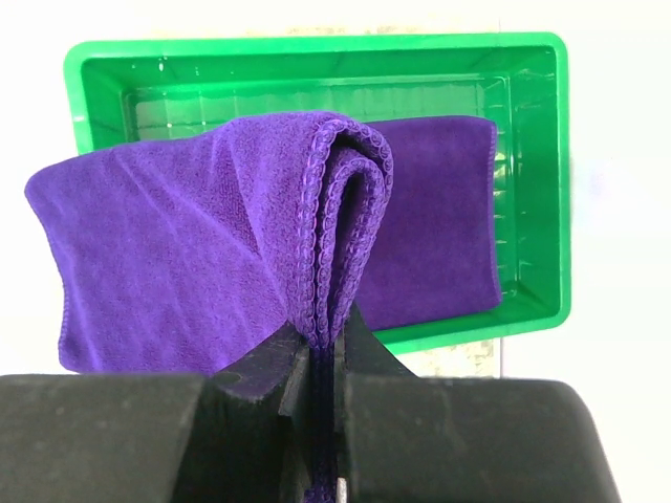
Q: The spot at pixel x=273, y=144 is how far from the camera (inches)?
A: Estimated at 4.9 inches.
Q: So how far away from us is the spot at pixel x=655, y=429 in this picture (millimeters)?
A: The camera is 481 millimeters from the spot at pixel x=655, y=429.
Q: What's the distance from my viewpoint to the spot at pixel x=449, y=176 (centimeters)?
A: Somewhere near 33.5 centimeters.
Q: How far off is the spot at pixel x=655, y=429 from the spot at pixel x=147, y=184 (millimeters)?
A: Around 594 millimeters.
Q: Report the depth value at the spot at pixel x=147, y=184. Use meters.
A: Close to 0.210 meters.
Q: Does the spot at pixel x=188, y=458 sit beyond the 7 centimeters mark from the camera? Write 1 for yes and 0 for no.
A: 0
